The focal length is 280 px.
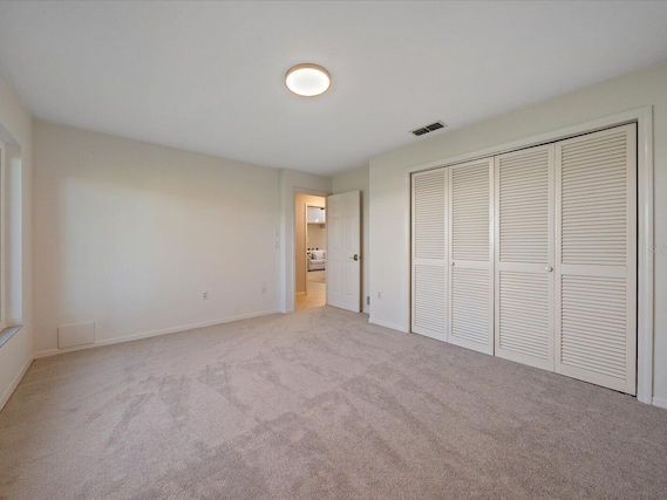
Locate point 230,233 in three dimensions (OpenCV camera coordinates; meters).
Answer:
(-1.56, -0.24, 4.06)

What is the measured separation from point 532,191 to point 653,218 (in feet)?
2.63

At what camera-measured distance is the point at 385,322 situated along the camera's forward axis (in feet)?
13.0

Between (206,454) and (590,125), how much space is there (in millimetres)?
3596

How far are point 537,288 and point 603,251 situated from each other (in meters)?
0.56

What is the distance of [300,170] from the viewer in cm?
474

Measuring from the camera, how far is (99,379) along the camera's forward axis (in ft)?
7.39

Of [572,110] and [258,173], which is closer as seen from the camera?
[572,110]

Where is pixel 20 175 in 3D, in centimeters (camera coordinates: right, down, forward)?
(-269, -64, 223)

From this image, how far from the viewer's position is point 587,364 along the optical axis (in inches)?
95.1

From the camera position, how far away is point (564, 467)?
4.96 ft

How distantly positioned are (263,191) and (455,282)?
3088mm

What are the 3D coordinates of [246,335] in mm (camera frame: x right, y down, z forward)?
(-1115, 1085, 3457)

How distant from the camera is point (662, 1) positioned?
5.15ft

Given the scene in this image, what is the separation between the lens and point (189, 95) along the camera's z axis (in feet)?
7.49

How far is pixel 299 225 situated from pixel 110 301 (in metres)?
3.81

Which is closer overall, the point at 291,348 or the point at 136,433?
the point at 136,433

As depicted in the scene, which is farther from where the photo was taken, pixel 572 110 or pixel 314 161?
pixel 314 161

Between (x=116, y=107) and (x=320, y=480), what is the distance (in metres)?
3.30

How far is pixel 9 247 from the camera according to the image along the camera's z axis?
2180 millimetres

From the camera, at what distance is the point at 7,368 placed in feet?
6.45

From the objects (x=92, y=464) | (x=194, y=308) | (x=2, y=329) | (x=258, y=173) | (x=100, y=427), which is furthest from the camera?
(x=258, y=173)

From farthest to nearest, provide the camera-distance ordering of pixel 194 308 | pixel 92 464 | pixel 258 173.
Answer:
1. pixel 258 173
2. pixel 194 308
3. pixel 92 464
